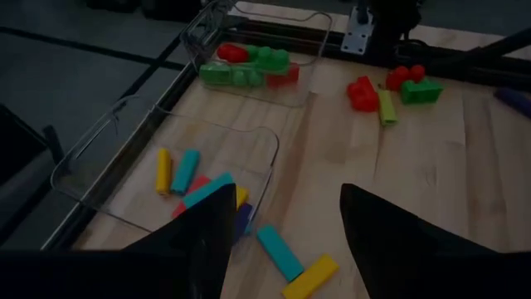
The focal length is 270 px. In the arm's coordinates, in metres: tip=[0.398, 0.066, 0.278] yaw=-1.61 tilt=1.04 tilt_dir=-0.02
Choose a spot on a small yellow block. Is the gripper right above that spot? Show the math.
Small yellow block: pixel (242, 193)
Spot straight below the gripper: below the image
Error right in the image ≈ -0.056 m
Error up in the image ≈ 0.147 m
Image right, in the arm's axes = (cos(yaw), sin(yaw)) = (cos(-1.61), sin(-1.61)) = (-0.039, -0.999)
Image up, in the arm's axes = (-sin(yaw), cos(yaw)) = (0.999, -0.039)
Move = error right * image right + error up * image up = -0.056 * (-0.039, -0.999) + 0.147 * (0.999, -0.039) = (0.149, 0.050) m
New position = tip + move = (0.398, 0.066) + (0.149, 0.050) = (0.547, 0.116) m
Distance to move = sqrt(0.149^2 + 0.050^2) = 0.157 m
Lined up (within 0.02 m)? 0.157 >= 0.02, so no
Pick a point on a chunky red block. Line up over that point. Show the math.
Chunky red block: pixel (363, 102)
Spot straight below the gripper: below the image
Error right in the image ≈ 0.155 m
Error up in the image ≈ 0.322 m
Image right, in the arm's axes = (cos(yaw), sin(yaw)) = (cos(-1.61), sin(-1.61)) = (-0.039, -0.999)
Image up, in the arm's axes = (-sin(yaw), cos(yaw)) = (0.999, -0.039)
Move = error right * image right + error up * image up = 0.155 * (-0.039, -0.999) + 0.322 * (0.999, -0.039) = (0.316, -0.167) m
New position = tip + move = (0.398, 0.066) + (0.316, -0.167) = (0.714, -0.101) m
Distance to move = sqrt(0.316^2 + (-0.167)^2) = 0.357 m
Lined up to begin with (within 0.02 m)? 0.357 >= 0.02, so no
